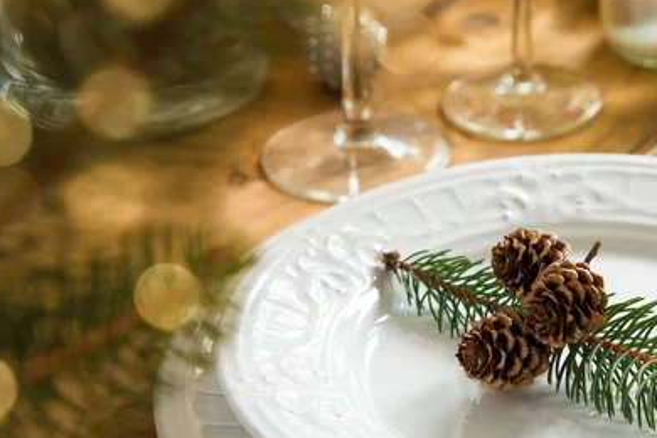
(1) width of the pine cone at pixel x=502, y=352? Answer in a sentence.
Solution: The width of the pine cone at pixel x=502, y=352 is 2.6cm.
